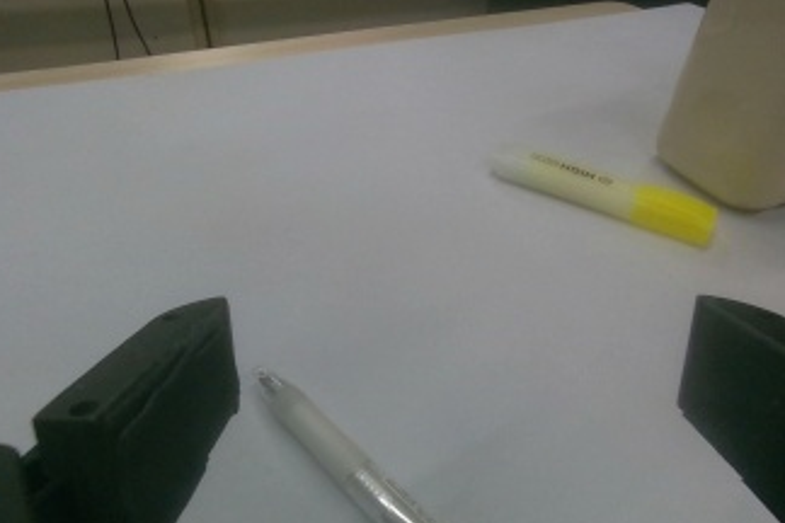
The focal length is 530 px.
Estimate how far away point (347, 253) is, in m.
0.246
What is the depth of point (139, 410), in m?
0.063
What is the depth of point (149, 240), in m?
0.243
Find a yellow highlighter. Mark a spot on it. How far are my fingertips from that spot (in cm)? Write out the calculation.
Where the fingertips would meet: at (451, 323), depth: about 11.4 cm
Yellow highlighter: at (657, 209), depth: about 26.6 cm
Ahead = object depth - fingertip depth = 26.6 - 11.4 = 15.2 cm
Right of the fingertips: about 11.8 cm
Down from the fingertips: about -4.8 cm
Straight-line distance = sqrt(ahead^2 + right^2 + down^2) = sqrt(15.2^2 + 11.8^2 + (-4.8)^2) = 19.8 cm
